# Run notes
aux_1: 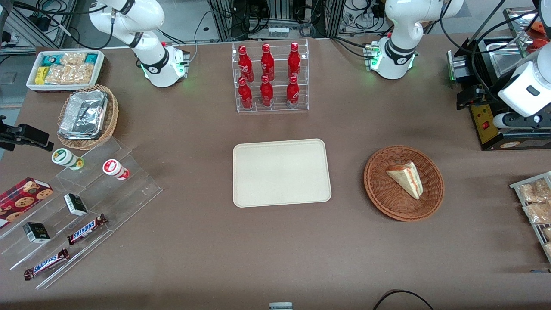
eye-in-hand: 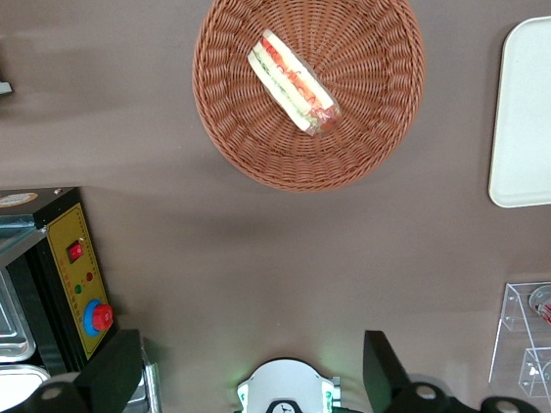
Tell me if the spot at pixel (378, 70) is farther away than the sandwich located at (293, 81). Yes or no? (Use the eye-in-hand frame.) Yes
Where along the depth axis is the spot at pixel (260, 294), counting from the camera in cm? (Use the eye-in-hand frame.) The depth is 67.1 centimeters.
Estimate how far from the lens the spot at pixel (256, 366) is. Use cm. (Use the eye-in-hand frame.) Around 73.3 centimeters.
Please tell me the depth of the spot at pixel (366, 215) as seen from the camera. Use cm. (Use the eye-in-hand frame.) It's roughly 60.9 centimeters from the lens.
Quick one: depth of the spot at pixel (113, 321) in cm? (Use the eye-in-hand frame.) Estimated at 70.1 centimeters.
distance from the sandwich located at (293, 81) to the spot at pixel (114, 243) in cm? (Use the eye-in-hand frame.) Roughly 40.8 centimeters in a straight line.
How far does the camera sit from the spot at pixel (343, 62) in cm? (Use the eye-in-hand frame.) Close to 51.2 centimeters.
